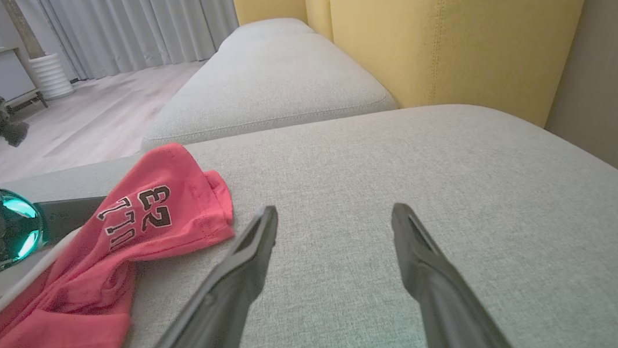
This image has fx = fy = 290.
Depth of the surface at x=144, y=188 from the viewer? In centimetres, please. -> roughly 22.8 cm
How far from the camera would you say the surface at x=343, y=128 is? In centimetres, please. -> roughly 38.6 cm
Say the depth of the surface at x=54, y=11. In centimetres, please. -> roughly 309.1 cm
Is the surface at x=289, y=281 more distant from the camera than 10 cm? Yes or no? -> yes
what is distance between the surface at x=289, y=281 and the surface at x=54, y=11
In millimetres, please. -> roughly 4270 mm
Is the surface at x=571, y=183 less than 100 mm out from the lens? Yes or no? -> no
